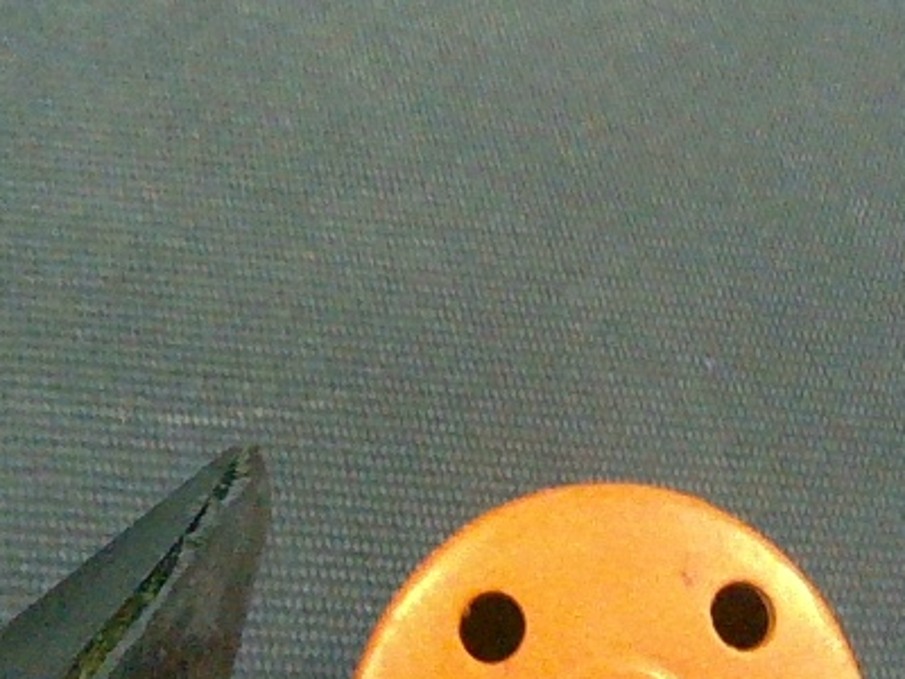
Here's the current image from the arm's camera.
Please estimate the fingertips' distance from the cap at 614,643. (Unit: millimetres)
26 millimetres.
